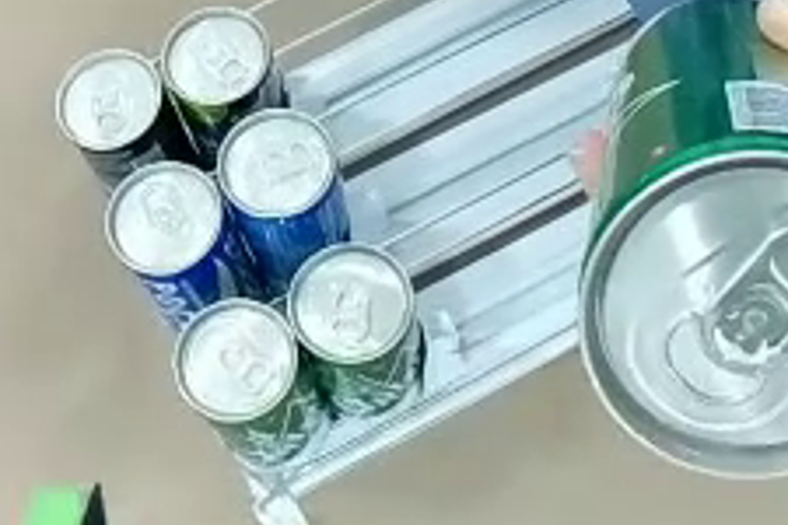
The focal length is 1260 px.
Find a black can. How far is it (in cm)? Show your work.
Pixel: (117, 110)
Endpoints: (71, 141), (166, 98)
Apparent size = sqrt((166 - 71)^2 + (141 - 98)^2) = 104 px
True size: about 5.0 cm
Distance = focal length * true size / apparent size = 1260 * 5.0 / 104 = 60.6 cm
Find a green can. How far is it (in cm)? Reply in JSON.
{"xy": [754, 285], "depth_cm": 23.6}
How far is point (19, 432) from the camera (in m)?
0.644
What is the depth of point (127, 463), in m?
0.635
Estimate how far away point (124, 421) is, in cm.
64.4
